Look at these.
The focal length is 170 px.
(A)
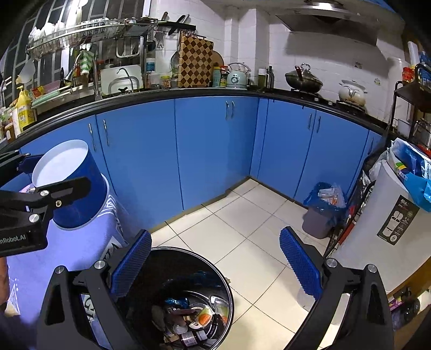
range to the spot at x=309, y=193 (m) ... 1.07
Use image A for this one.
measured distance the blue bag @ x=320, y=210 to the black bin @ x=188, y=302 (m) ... 0.83
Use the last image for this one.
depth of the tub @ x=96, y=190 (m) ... 0.12
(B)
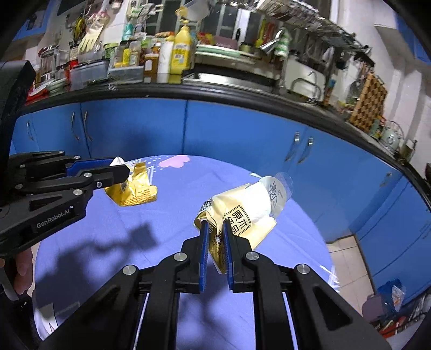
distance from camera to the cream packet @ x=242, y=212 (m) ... 0.13
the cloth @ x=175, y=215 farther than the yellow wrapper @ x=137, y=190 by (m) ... 0.14
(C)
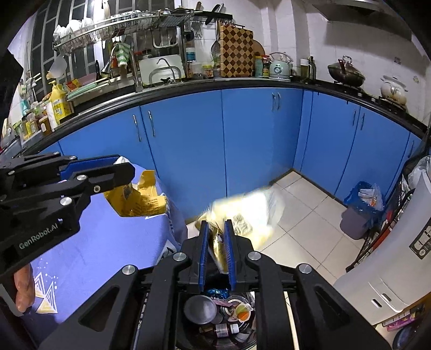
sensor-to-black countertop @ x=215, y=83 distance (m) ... 0.64
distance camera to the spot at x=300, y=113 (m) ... 1.04
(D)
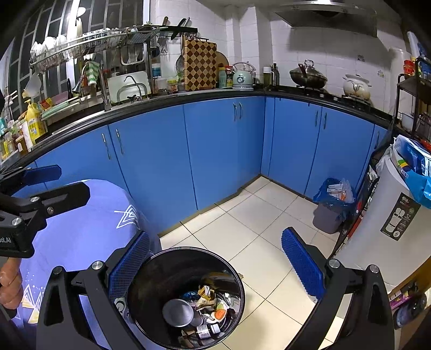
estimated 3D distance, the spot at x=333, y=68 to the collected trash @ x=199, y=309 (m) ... 1.82
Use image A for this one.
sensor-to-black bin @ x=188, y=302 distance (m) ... 0.38
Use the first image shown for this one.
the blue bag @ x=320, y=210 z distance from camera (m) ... 0.81
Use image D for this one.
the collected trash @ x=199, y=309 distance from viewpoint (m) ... 0.35
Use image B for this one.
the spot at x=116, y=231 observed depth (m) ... 0.23
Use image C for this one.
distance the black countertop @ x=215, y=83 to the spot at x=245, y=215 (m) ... 0.69
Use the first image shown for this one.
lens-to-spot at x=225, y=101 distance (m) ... 0.89
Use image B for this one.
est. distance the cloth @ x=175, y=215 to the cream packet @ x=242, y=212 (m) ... 0.19
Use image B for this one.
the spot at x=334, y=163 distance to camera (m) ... 0.54
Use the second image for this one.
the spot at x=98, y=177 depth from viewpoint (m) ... 0.11
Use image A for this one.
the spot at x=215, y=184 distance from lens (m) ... 1.16
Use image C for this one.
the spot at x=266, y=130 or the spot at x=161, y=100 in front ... spot at x=161, y=100
